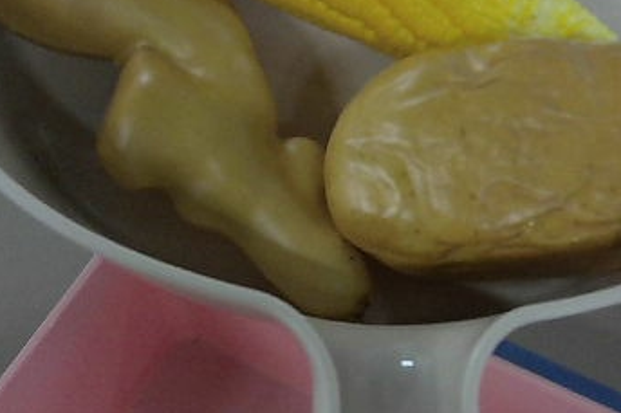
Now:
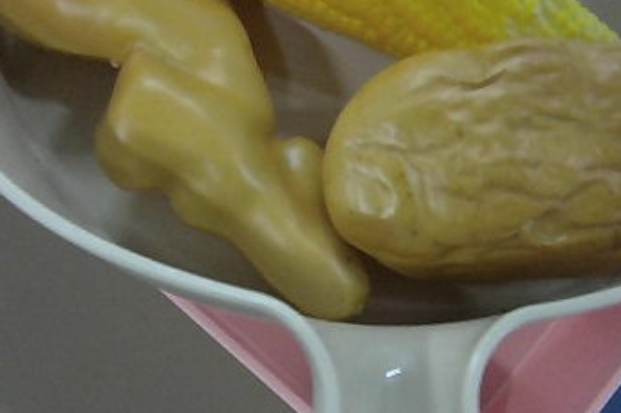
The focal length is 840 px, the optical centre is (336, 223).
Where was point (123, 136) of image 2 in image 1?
moved
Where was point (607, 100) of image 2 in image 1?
moved
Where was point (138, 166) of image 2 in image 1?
moved
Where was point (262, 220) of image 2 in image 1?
moved
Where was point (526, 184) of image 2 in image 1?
moved
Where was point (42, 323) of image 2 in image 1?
out of view
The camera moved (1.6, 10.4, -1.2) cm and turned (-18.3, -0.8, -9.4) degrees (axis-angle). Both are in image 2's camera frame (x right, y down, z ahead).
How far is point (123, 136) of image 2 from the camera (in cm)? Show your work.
Match in image 1: it moved, so can't triangulate
Estimated depth ≈ 18.4 cm
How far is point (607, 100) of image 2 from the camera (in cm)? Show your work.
Match in image 1: it moved, so can't triangulate
Estimated depth ≈ 17.8 cm
